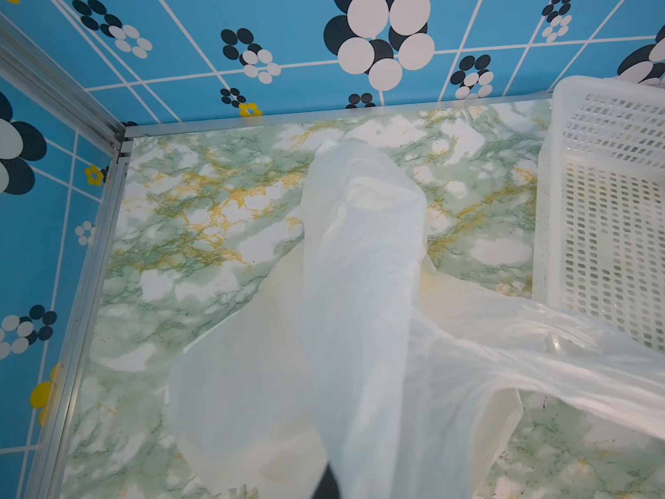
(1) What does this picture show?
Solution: A crumpled, translucent white plastic bag and a white perforated basket sit on a green and white marbled surface, with blue flower-patterned walls around it.
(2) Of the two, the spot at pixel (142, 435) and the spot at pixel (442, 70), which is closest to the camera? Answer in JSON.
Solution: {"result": "spot at pixel (142, 435)"}
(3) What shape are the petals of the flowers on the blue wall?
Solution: The petals are round or oval.
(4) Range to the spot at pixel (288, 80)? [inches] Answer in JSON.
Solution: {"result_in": 17.2}
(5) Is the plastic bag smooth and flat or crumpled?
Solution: Crumpled
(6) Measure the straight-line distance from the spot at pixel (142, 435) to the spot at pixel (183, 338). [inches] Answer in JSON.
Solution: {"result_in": 3.9}
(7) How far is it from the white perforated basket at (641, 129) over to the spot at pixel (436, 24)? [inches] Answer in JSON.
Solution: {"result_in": 12.3}
